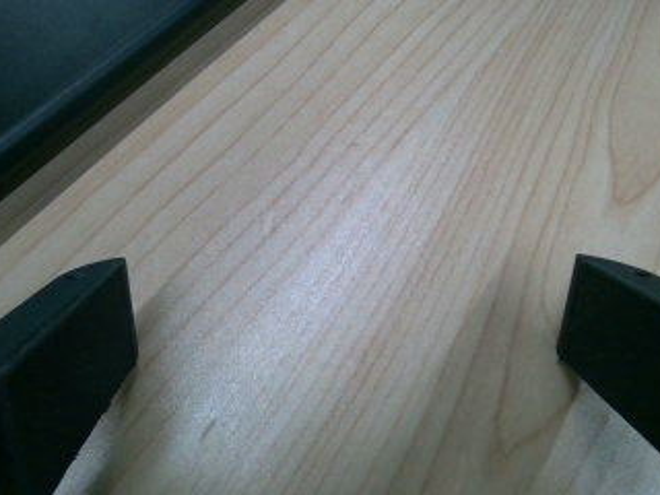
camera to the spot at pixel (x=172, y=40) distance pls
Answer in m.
0.154 m
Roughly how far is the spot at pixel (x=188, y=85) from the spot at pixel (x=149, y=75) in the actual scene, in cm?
1.5 cm
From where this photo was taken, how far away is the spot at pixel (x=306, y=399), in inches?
4.3 in
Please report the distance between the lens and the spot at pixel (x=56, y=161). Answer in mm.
135 mm
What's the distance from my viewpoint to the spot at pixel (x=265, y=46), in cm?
16.2 cm
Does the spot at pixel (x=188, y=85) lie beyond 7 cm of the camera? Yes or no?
Yes
